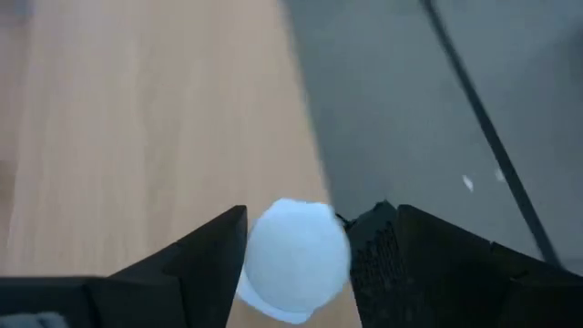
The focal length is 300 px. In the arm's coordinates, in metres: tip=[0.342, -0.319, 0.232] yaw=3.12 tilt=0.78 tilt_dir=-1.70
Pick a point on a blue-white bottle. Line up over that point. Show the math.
Blue-white bottle: at (296, 260)
Going straight down, the gripper lands at: (318, 219)
Offset right in the picture ≈ -0.009 m
Offset up in the picture ≈ -0.015 m
Picture right, in the arm's axes = (cos(yaw), sin(yaw)) = (cos(3.12), sin(3.12)) = (-1.000, 0.022)
Picture up, in the arm's axes = (-sin(yaw), cos(yaw)) = (-0.022, -1.000)
Move = offset right · picture right + offset up · picture up = -0.009 · (-1.000, 0.022) + (-0.015) · (-0.022, -1.000) = (0.009, 0.015) m
Target = tip + move = (0.342, -0.319) + (0.009, 0.015) = (0.351, -0.304) m
Length of the move = √(0.009² + 0.015²) = 0.017 m
Lined up before moving (within 0.02 m)? 0.017 < 0.02, so yes
